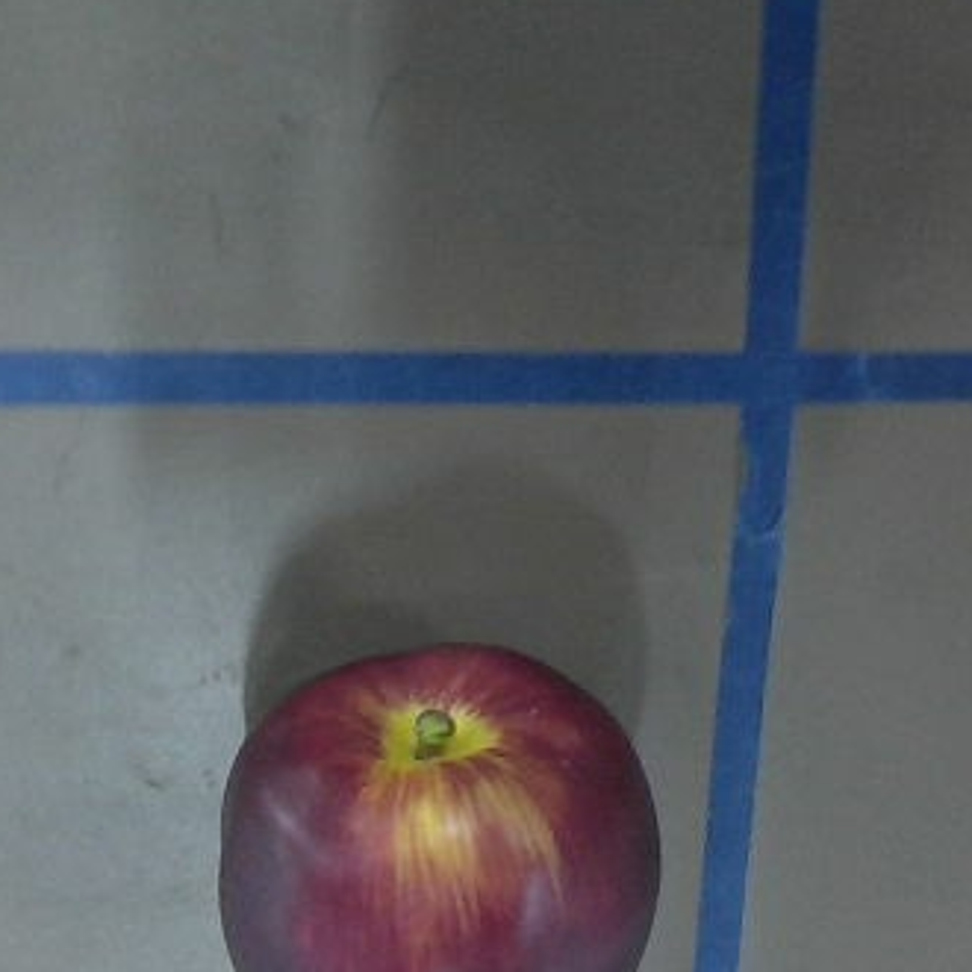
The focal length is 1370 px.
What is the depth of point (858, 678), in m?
0.277
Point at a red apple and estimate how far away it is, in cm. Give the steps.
Location: (440, 832)
Edge pixels: (219, 889), (655, 889)
Size in the image = 655 - 219 = 436 px
Physical size ~ 7.6 cm
Depth = focal length * physical size / size in the image = 1370 * 7.6 / 436 = 23.9 cm
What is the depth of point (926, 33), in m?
0.234
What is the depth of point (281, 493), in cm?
25.2
